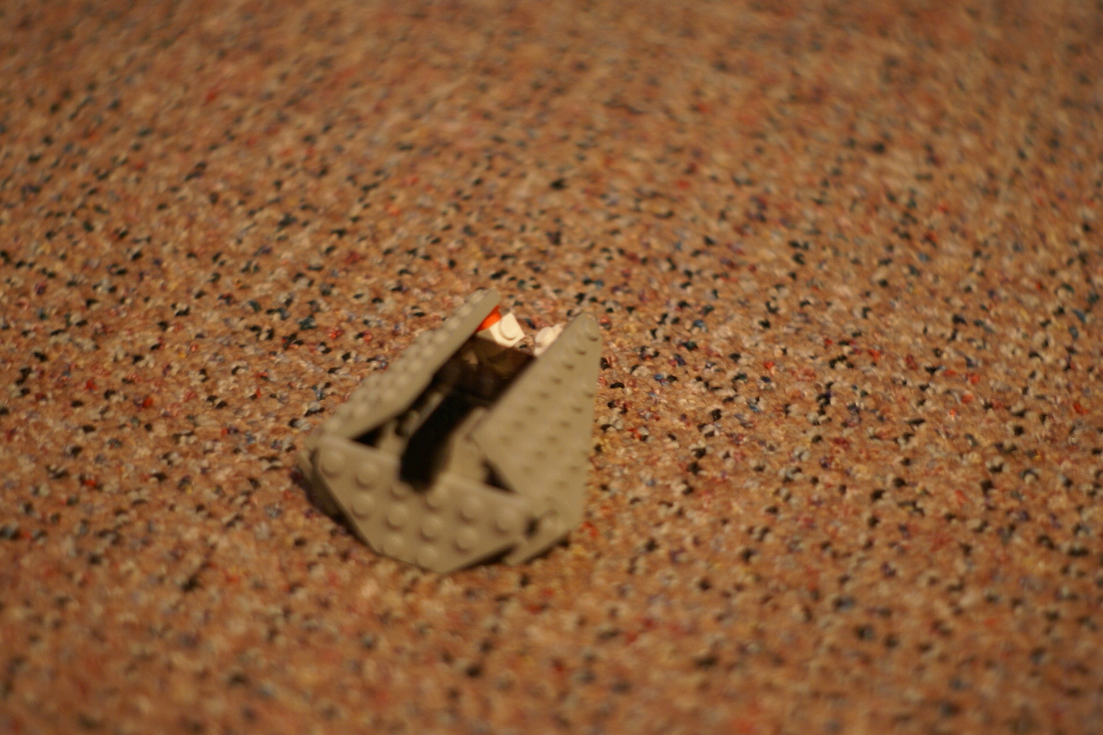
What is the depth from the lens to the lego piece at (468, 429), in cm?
52.4
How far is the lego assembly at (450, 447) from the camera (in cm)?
52.4
